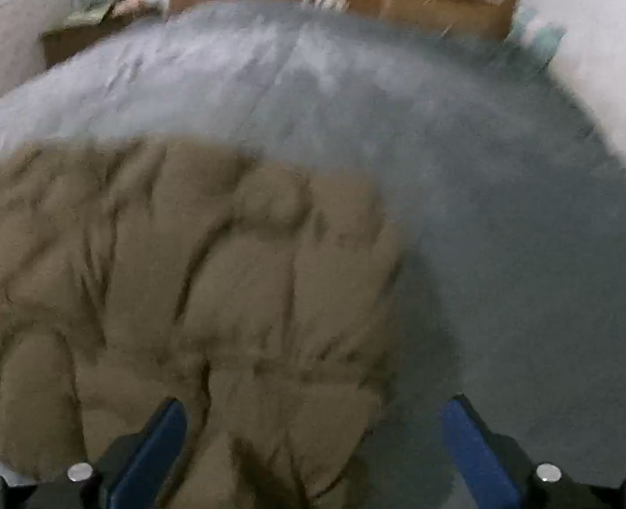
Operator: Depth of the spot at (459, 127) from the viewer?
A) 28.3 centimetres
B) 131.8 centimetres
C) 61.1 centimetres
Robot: C) 61.1 centimetres
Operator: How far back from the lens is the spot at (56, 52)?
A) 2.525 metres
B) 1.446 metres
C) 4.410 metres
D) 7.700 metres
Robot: B) 1.446 metres
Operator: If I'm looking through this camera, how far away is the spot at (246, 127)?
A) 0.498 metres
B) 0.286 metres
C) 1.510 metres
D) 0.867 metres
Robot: A) 0.498 metres
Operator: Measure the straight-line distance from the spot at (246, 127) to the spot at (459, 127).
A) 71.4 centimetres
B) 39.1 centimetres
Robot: B) 39.1 centimetres
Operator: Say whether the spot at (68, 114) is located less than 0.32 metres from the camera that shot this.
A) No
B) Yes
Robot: A) No
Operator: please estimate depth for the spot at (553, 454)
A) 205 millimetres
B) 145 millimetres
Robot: A) 205 millimetres
